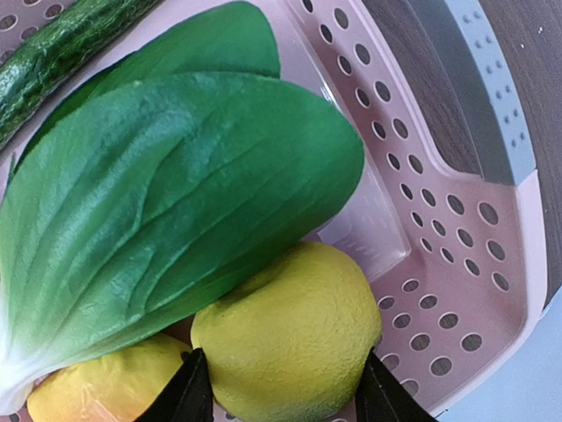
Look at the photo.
- depth at the spot at 251,366: 7.5 cm
- depth of the spot at 207,127: 6.3 cm
- the spot at 363,368 distance from lens: 8.3 cm
- the spot at 459,230 depth: 9.7 cm
- the spot at 359,40 z distance from camera: 8.5 cm
- the spot at 359,40–the spot at 207,127 distance: 5.9 cm
- spatial distance the spot at 363,368 to the spot at 499,297: 5.7 cm
- distance from camera to the spot at 499,297: 8.7 cm
